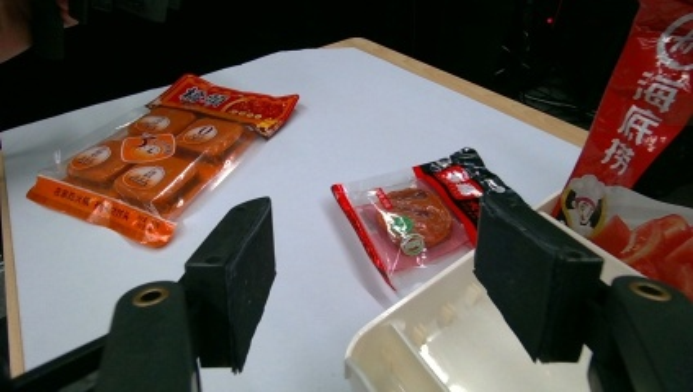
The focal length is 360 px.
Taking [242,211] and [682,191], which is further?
[682,191]

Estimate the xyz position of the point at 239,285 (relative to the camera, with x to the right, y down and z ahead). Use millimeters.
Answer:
(-22, 18, 72)

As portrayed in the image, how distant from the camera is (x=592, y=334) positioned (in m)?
0.067

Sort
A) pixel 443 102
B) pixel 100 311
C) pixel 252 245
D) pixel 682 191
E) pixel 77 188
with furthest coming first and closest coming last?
pixel 443 102, pixel 77 188, pixel 100 311, pixel 682 191, pixel 252 245

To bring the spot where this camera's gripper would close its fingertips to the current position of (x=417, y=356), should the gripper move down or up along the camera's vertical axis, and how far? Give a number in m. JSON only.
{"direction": "down", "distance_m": 0.067}

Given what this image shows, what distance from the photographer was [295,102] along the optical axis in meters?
0.449

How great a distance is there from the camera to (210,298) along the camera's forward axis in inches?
2.64

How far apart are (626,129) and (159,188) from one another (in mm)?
351

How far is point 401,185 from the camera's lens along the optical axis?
1.105ft

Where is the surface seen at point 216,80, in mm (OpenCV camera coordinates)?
(-192, -171, 525)

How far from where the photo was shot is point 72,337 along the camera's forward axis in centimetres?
24.1

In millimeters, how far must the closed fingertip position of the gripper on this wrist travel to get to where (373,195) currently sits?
197

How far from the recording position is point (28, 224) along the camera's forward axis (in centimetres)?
31.9

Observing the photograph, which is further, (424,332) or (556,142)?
(556,142)

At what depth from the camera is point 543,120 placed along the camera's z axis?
450 mm

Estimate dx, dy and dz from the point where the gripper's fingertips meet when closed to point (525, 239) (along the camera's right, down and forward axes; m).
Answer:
(0.030, 0.003, -0.035)

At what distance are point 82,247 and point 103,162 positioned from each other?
0.294 feet

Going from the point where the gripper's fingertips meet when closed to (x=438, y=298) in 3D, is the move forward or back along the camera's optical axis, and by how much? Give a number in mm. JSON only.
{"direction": "forward", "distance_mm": 105}

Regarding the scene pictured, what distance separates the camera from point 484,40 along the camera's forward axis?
4.975 ft

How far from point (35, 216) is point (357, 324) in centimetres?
31.5

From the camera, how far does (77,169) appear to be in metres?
0.340

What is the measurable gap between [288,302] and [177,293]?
7.94 inches

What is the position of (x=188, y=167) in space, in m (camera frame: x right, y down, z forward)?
(-0.155, -0.028, 0.349)

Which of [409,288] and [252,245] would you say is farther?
[409,288]

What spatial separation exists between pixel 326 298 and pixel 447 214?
0.118 meters

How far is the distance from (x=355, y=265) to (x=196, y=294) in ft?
0.718

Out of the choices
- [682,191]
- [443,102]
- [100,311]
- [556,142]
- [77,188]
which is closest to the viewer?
[682,191]
